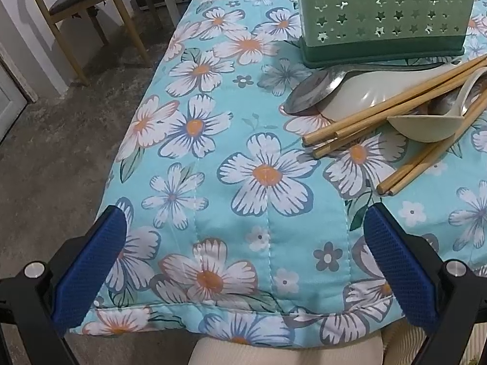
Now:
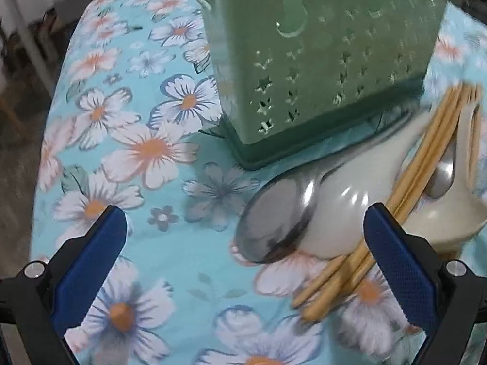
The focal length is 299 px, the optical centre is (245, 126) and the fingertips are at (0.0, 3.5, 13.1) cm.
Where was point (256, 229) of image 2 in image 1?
[297, 96]
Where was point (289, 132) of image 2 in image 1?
[340, 47]
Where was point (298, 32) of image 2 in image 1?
out of view
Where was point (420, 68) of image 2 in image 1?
[457, 31]
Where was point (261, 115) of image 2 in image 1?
[319, 28]
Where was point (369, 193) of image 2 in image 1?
[381, 92]
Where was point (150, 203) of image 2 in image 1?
[237, 72]
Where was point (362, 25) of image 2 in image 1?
out of view
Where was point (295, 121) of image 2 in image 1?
[344, 39]
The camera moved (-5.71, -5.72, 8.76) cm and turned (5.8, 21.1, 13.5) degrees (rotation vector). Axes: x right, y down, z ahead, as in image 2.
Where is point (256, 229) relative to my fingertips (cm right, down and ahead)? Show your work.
Match in image 1: (297, 96)
Lens distortion: small
With the camera's turn undone = (297, 96) rotated by (-5.8, -21.1, -13.5) degrees = (182, 128)
Parallax in y = 128 − 229 = -101 px
Pixels from centre = 128 − 126 = 2 px
Depth = (focal length × move down − pixels from centre × move ahead) ÷ parallax = (299 × (-5.72) − 2 × 8.76) ÷ (-101) = (-1710.28 − 17.52) ÷ (-101) = -1727.8 ÷ (-101) = 17.1 cm
Right of the camera ≈ 0.7 cm
Down from the camera ≈ 6.2 cm
Offset = (right, down, depth) − fingertips = (0.7, 6.2, 17.1) − (0.0, 3.5, 13.1) = (0.7, 2.7, 4.0) cm
Would closing now pinch that exact spot? no
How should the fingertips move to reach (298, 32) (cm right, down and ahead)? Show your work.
Match in image 1: out of view, so can't triangulate
Depth by eye ≈ 14.0 cm
Right of the camera ≈ 2.6 cm
Down from the camera ≈ -4.6 cm
Offset = (right, down, depth) − fingertips = (2.6, -4.6, 14.0) − (0.0, 3.5, 13.1) = (2.6, -8.1, 0.9) cm
Would closing now pinch that exact spot? no
